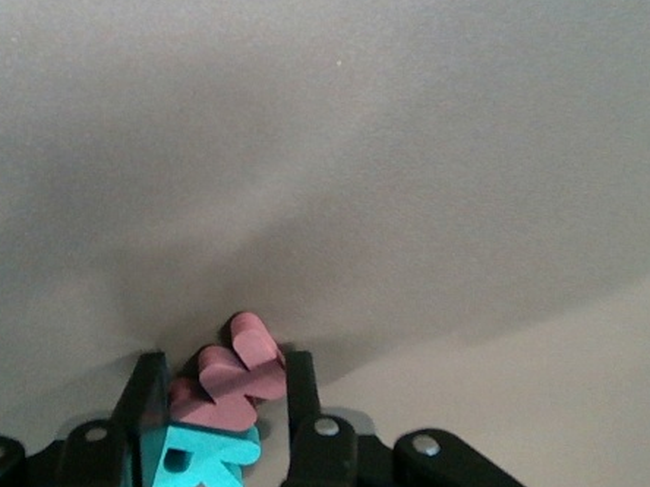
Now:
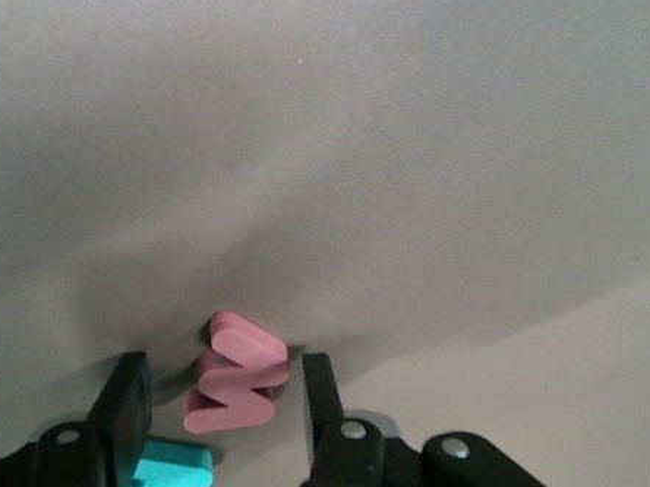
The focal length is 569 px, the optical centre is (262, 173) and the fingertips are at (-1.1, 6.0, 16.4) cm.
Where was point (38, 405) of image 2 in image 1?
[69, 401]
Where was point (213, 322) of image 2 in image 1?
[233, 322]
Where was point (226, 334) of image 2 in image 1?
[245, 332]
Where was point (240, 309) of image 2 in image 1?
[256, 309]
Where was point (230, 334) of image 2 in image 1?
[249, 332]
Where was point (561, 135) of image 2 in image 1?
[596, 132]
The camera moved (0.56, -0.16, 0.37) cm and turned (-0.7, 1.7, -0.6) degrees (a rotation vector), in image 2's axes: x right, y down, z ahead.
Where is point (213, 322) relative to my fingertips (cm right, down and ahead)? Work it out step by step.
In image 1: (233, 322)
Lens distortion: small
Without the rotation = (233, 322) rotated by (0.7, -1.7, 0.6) degrees = (215, 314)
Disparity in y = 314 - 322 = -8 px, too small to triangulate
Depth by eye ≈ 15.3 cm
Right of the camera = (x - centre x) * depth / focal length = (213 - 262) * 15.3 / 569 = -1.3 cm
Down from the camera = (y - centre y) * depth / focal length = (322 - 173) * 15.3 / 569 = 4.0 cm
From the fingertips = (right, down, depth) - fingertips = (-1.3, 4.0, 15.3) - (-1.1, 6.0, 16.4) = (-0.2, -2.0, -1.1) cm
Is that point where the fingertips would close? no
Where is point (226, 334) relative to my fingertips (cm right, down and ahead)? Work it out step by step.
In image 1: (245, 332)
Lens distortion: small
Without the rotation = (245, 332) rotated by (0.7, -1.7, 0.6) degrees = (227, 324)
Disparity in y = 324 - 334 = -10 px
Pixels from centre = 324 - 173 = 151 px
Depth = (focal length * move down - pixels from centre * move ahead) / disparity = (569 * (-0.16) - 151 * 0.37) / (-10) = (-91.04 - 55.87) / (-10) = -146.91 / (-10) = 14.7 cm
Right of the camera = (x - centre x) * depth / focal length = (226 - 262) * 14.7 / 569 = -0.9 cm
Down from the camera = (y - centre y) * depth / focal length = (334 - 173) * 14.7 / 569 = 4.2 cm
From the fingertips = (right, down, depth) - fingertips = (-0.9, 4.2, 14.7) - (-1.1, 6.0, 16.4) = (0.2, -1.8, -1.7) cm
Is that point where the fingertips would close? no
